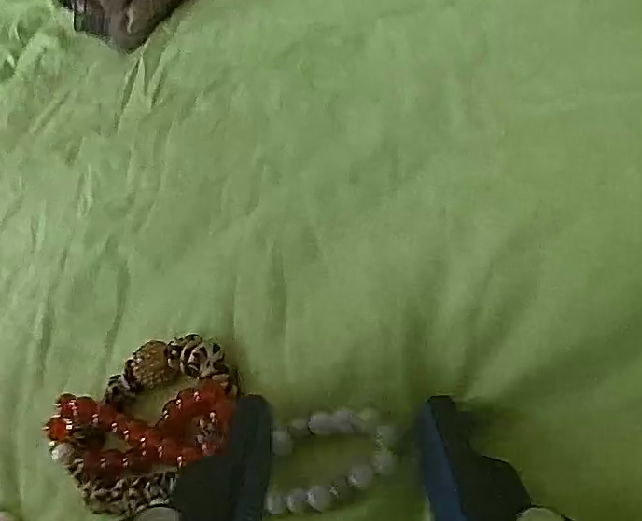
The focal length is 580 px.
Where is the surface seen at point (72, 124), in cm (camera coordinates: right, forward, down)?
(-13.6, 28.4, -7.4)

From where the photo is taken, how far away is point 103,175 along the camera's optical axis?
233 mm

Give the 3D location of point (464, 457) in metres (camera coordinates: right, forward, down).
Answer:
(0.024, 0.090, 0.033)

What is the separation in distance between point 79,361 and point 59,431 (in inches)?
1.26

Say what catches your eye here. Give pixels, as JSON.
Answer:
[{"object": "red bead bracelet", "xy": [138, 437]}, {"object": "pale bead bracelet", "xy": [343, 465]}]

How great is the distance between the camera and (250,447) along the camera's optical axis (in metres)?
0.104

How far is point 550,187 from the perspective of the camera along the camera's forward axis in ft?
0.394

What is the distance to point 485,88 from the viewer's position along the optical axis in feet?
0.476

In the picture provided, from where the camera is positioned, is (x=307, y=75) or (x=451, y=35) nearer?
(x=451, y=35)

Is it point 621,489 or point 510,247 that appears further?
point 510,247

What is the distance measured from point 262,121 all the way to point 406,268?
0.087m

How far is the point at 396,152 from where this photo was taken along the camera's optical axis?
15.2 cm

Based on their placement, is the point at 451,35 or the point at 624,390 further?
the point at 451,35

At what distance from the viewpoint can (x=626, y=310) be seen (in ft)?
0.320

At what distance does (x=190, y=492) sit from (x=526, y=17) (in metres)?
0.150

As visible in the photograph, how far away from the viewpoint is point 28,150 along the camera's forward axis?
30.7 cm

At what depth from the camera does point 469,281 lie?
0.121 meters

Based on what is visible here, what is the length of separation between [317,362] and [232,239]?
0.178 feet
